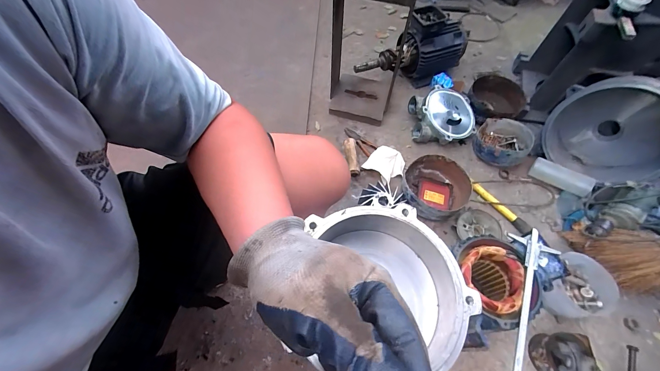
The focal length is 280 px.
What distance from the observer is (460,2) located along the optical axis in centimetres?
132.1

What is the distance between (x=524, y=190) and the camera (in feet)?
3.05

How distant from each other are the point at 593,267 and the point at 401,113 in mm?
712

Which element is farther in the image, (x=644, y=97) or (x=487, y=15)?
(x=487, y=15)

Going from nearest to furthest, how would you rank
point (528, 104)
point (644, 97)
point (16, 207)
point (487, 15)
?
1. point (16, 207)
2. point (644, 97)
3. point (528, 104)
4. point (487, 15)

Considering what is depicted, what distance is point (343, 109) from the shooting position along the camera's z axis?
1.02m

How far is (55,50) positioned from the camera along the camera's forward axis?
0.18 metres

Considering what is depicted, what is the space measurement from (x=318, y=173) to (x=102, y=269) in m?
0.29

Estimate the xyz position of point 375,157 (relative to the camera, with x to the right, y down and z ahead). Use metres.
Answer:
(0.153, -0.094, 0.934)

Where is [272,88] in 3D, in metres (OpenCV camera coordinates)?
(-0.251, -0.422, 1.208)

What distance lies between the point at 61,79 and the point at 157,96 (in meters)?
0.07

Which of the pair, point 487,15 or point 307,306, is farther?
point 487,15

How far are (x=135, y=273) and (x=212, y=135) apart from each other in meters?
0.19

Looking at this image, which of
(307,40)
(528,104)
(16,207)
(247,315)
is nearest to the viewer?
(16,207)

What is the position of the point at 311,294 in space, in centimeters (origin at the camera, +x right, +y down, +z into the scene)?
(-1.1, 6.5, 16.5)

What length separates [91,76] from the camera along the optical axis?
209 millimetres

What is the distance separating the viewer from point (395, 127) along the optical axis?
102.1 centimetres

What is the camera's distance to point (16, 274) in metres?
0.20

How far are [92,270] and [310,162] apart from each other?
291mm

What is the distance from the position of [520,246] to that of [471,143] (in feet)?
1.65

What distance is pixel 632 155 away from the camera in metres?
0.88

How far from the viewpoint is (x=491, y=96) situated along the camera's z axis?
3.376 ft
